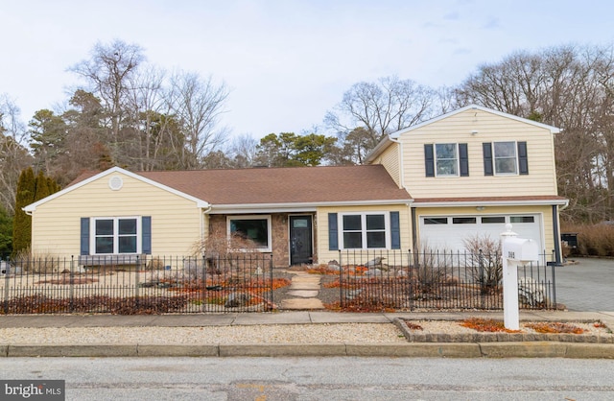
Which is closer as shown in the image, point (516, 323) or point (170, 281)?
point (516, 323)

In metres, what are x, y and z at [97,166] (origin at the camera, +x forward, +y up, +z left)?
(32.84, 2.51, 15.44)

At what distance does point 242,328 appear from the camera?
7.43 metres

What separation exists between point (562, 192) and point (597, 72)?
9084 mm

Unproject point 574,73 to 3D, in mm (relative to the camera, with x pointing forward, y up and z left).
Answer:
(33781, 9632, -20245)

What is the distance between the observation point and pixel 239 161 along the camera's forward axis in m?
40.8

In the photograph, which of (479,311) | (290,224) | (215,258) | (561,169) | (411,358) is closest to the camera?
(411,358)

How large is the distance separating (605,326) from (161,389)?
274 inches

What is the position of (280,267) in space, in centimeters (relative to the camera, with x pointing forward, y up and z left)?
(1734, -259, 103)

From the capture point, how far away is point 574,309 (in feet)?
29.4

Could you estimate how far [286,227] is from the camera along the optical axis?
1798cm

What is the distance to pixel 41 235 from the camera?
53.9 feet

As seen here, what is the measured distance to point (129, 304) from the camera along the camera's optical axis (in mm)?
8906

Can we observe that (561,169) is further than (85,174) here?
Yes

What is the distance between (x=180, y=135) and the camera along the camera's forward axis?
36156 millimetres

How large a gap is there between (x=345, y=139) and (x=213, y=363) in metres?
36.1

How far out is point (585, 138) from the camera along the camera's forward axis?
3188cm

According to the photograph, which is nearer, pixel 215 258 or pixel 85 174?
pixel 215 258

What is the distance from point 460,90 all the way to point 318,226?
2791 cm

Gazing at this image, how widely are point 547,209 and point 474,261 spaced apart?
28.3ft

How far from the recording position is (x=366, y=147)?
131 feet

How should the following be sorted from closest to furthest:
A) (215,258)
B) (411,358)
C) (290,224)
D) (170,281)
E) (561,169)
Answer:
1. (411,358)
2. (170,281)
3. (215,258)
4. (290,224)
5. (561,169)

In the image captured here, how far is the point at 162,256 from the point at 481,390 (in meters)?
13.2
